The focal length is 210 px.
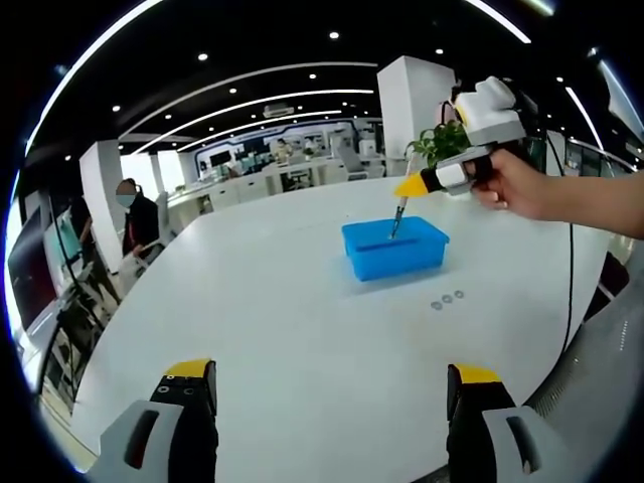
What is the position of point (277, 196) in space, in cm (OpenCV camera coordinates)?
(-27.4, -31.0, 97.3)

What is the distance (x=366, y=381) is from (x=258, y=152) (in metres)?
5.409

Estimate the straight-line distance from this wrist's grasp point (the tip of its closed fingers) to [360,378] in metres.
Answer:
0.103

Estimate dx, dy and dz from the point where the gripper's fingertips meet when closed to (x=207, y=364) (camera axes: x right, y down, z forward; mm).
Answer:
(-70, -3, -27)

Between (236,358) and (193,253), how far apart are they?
447 mm

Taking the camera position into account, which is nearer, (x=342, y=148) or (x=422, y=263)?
(x=422, y=263)

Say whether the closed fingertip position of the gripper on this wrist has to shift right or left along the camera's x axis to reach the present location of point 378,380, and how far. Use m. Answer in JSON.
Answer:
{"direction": "right", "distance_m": 0.042}

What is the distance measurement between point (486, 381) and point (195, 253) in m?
0.665

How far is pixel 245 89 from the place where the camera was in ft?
8.936

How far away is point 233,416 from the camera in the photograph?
0.520ft

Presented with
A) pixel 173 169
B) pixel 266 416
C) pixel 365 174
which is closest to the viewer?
pixel 266 416

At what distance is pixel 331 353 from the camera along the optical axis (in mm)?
226

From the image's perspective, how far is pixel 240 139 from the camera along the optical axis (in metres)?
4.400

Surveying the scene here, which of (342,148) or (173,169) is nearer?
(342,148)

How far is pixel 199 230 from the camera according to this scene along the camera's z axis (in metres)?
0.712

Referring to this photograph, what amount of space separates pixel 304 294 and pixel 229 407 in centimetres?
20.0

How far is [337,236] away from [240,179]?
226.9 centimetres

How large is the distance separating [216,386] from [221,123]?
19.584 ft

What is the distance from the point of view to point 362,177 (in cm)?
216.0

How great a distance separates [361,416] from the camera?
0.157 metres

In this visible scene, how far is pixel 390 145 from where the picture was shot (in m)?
2.884

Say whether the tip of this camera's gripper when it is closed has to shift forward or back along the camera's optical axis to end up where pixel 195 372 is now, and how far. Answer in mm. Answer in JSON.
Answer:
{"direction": "back", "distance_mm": 38}

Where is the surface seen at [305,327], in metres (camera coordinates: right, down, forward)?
(-0.037, 0.087, 0.266)

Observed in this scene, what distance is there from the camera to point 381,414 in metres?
0.156

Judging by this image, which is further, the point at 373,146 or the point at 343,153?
the point at 373,146

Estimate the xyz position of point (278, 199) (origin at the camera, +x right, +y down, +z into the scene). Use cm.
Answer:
(-24.9, -27.4, 90.7)

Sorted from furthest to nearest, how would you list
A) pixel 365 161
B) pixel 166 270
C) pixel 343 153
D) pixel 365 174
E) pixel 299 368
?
pixel 365 161 → pixel 343 153 → pixel 365 174 → pixel 166 270 → pixel 299 368
